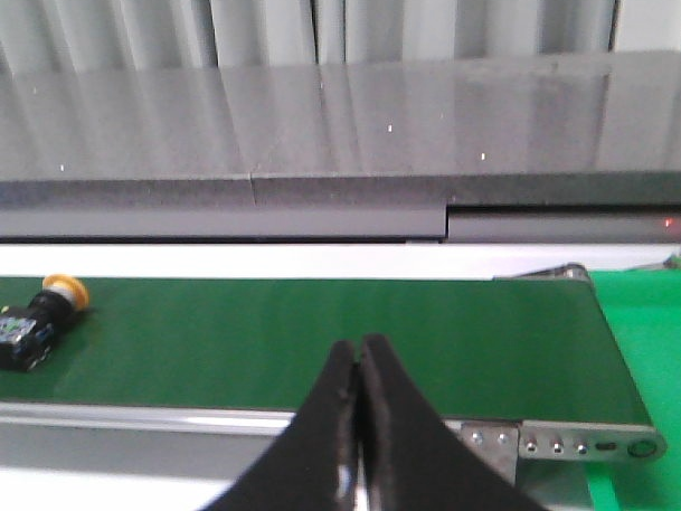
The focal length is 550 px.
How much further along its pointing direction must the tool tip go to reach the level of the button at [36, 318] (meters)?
0.269m
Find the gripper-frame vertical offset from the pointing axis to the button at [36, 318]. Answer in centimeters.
13.5cm down
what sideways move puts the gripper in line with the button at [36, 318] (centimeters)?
24.0cm left
